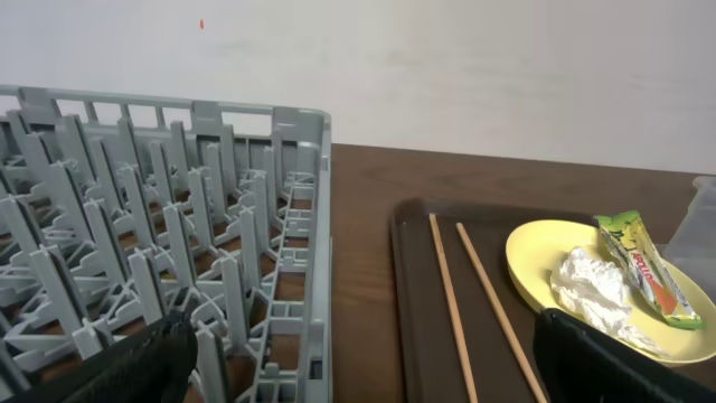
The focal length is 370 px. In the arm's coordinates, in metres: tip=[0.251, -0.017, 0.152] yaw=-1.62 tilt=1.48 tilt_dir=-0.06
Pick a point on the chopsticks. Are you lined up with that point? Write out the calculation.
Chopsticks: at (492, 297)
Spot straight below the gripper: below the picture
Offset right in the picture ~ 0.141 m
Offset up in the picture ~ 0.176 m
Picture right, in the arm's axes = (cos(yaw), sin(yaw)) = (cos(-1.62), sin(-1.62)) = (-0.049, -0.999)
Picture up, in the arm's axes = (-sin(yaw), cos(yaw)) = (0.999, -0.049)
Move = offset right * picture right + offset up * picture up = 0.141 * (-0.049, -0.999) + 0.176 * (0.999, -0.049) = (0.169, -0.149) m
New position = tip + move = (0.251, -0.017) + (0.169, -0.149) = (0.420, -0.166) m
Length of the move = sqrt(0.169**2 + (-0.149)**2) = 0.225 m
Lined up (within 0.02 m)? 0.225 >= 0.02, so no
